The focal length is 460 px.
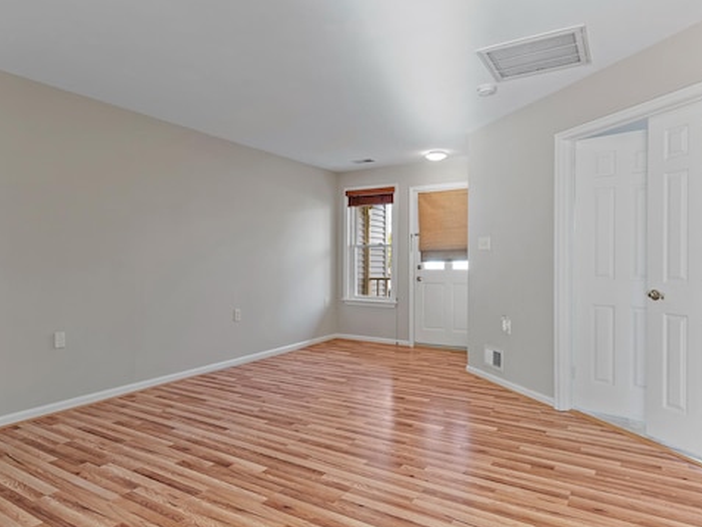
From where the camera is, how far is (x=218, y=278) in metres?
4.97

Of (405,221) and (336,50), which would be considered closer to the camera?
(336,50)

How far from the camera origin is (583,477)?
2.57 metres

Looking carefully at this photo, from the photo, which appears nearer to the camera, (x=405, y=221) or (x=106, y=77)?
(x=106, y=77)

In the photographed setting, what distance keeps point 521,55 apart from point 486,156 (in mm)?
1658

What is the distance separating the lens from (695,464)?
2783 mm

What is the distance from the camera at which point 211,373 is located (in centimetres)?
479

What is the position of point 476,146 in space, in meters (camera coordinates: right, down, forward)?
(1.29, -1.22, 4.89)

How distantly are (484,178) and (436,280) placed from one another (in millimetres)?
1903

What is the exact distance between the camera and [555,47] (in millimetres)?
3017

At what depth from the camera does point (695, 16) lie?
268 cm

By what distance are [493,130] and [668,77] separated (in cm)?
175

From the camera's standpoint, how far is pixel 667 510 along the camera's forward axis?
2.26 m

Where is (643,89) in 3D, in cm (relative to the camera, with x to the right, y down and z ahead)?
(187, -112, 309)

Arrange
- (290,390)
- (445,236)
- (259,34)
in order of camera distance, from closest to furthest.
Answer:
(259,34)
(290,390)
(445,236)

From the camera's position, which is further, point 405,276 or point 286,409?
point 405,276

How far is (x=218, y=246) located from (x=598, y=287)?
3619 mm

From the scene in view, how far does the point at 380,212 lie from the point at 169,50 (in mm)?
4554

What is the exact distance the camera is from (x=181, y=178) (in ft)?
14.9

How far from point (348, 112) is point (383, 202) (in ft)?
8.52

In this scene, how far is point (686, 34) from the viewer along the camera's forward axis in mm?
2818

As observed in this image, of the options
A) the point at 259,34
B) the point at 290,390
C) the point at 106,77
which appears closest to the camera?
the point at 259,34

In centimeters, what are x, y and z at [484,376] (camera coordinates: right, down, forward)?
(133, 113, 471)
